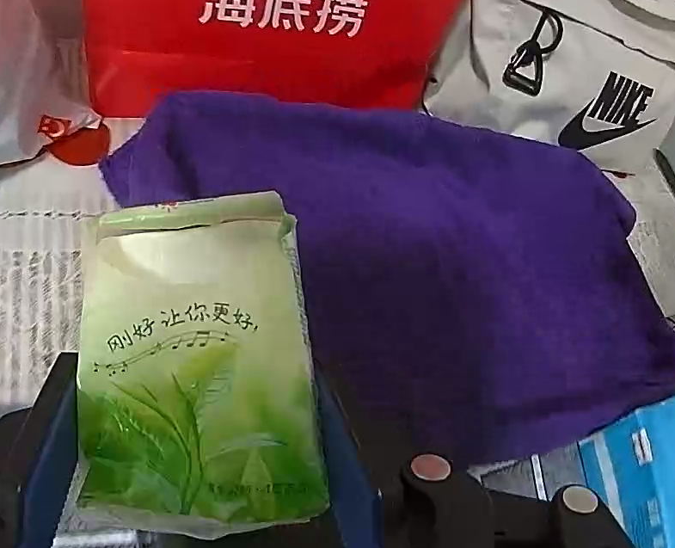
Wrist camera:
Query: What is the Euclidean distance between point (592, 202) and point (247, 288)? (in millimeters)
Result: Close to 348 millimeters.
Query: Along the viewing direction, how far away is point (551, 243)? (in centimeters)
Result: It's about 37.1 centimeters away.
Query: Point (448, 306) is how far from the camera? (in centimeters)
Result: Estimated at 30.5 centimeters.
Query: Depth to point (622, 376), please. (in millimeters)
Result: 321 millimeters from the camera.
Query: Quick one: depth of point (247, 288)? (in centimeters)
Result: Somewhere near 11.5 centimeters.
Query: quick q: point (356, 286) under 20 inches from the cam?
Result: yes
